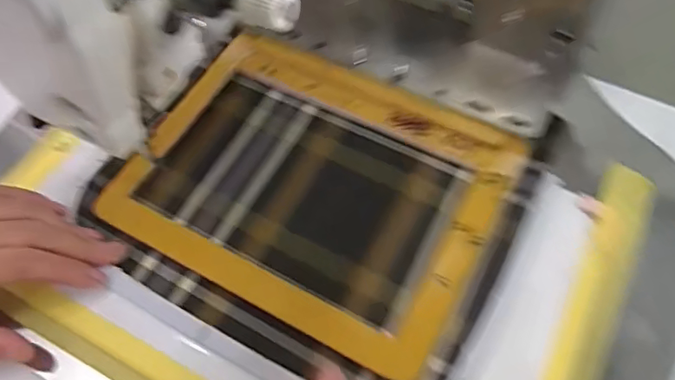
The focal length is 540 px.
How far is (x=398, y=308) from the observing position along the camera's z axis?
29.7cm

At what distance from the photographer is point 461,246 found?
313 millimetres

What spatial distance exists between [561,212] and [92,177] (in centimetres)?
29.1

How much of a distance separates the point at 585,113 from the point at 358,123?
0.496ft

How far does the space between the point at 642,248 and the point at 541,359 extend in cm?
9.3

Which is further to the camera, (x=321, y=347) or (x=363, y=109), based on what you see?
(x=363, y=109)

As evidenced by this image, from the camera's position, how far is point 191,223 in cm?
32.8

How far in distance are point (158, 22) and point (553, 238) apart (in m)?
0.242

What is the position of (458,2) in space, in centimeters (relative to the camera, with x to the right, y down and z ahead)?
(7.9, -12.3, 35.9)

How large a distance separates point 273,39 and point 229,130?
7.4cm

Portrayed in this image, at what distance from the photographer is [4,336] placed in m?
0.270

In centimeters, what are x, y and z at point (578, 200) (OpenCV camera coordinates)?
(14.4, 0.7, 33.1)

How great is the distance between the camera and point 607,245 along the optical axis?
0.317 meters

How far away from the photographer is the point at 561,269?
309 mm

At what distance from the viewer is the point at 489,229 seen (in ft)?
1.043

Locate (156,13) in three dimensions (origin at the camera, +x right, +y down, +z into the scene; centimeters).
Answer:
(-7.3, -7.1, 21.6)

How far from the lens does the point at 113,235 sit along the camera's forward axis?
0.320 metres

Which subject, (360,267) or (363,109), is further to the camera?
(363,109)

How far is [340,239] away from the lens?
1.054 feet

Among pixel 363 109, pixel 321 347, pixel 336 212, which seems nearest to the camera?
pixel 321 347

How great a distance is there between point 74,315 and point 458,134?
25.3 centimetres

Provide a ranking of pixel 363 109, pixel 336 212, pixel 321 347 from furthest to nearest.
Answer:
pixel 363 109 > pixel 336 212 > pixel 321 347

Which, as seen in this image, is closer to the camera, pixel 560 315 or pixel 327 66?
pixel 560 315
